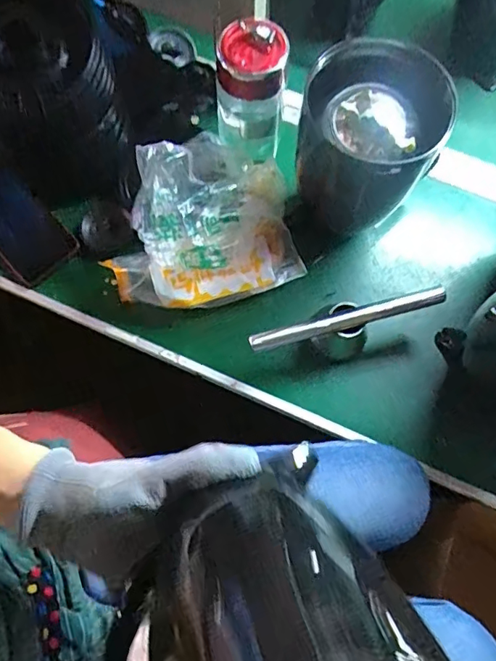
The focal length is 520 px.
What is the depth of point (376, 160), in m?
0.470
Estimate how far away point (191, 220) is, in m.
0.485
